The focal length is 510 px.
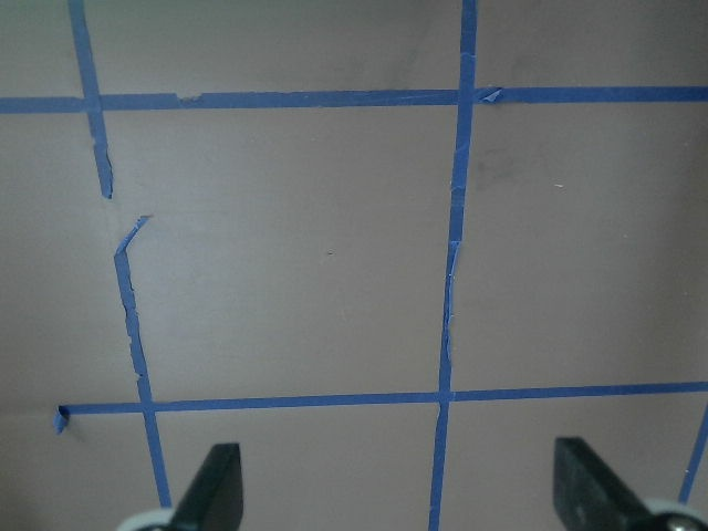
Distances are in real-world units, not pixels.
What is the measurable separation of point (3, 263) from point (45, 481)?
0.666 ft

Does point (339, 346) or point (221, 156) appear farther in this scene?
point (339, 346)

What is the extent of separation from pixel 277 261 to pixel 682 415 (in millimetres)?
375

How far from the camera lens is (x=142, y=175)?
34.9 cm

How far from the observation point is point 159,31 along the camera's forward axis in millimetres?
317

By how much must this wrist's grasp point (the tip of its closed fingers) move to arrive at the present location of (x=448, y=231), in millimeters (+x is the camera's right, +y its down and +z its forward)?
(56, -84, 215)

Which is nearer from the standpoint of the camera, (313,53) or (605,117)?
(313,53)

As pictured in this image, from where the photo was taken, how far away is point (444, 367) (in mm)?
418

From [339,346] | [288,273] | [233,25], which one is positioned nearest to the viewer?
[233,25]

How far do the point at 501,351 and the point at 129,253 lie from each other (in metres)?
0.294

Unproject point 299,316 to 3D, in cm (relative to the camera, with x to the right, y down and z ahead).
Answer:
(-4.3, 3.8, 39.5)

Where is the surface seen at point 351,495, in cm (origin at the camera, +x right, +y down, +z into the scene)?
(-0.4, 20.6, 46.4)

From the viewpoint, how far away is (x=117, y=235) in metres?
0.364

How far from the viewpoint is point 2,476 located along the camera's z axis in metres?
0.438

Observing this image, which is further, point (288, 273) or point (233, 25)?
point (288, 273)

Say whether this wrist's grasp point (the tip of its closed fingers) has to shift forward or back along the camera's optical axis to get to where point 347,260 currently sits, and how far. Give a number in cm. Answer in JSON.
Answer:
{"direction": "forward", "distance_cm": 21.9}

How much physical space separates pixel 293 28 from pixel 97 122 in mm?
142

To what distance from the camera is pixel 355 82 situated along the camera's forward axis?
13.14 inches

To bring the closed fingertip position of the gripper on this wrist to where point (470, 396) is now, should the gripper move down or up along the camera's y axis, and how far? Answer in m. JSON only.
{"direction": "down", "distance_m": 0.050}

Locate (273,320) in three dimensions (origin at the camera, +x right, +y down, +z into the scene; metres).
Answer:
(-0.063, 0.041, 0.395)

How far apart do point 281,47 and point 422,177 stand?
12.5 centimetres

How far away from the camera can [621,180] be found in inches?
14.42

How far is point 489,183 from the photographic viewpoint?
0.363m

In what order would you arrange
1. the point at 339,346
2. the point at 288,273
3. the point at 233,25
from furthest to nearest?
the point at 339,346 → the point at 288,273 → the point at 233,25

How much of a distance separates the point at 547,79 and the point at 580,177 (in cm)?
7.4

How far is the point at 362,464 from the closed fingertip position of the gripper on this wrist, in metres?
0.313

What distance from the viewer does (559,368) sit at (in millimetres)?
424
